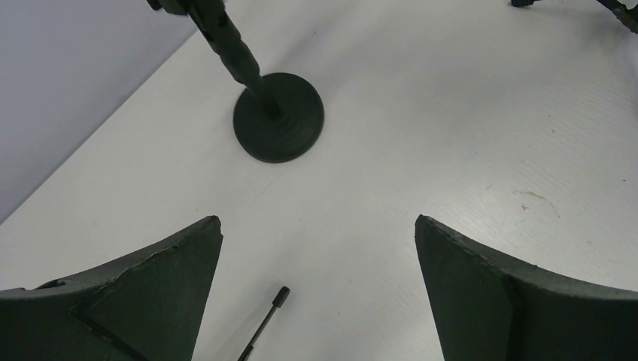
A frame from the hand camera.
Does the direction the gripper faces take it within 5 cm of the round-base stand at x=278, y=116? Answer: no
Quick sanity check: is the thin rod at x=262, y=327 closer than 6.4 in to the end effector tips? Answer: no
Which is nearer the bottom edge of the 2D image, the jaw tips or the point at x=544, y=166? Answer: the jaw tips
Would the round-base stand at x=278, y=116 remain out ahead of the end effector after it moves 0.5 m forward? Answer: no
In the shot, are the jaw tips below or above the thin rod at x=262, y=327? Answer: above
